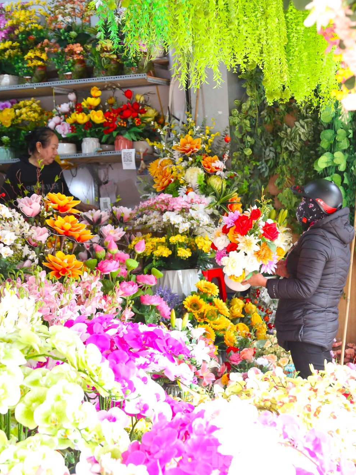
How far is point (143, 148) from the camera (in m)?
4.39
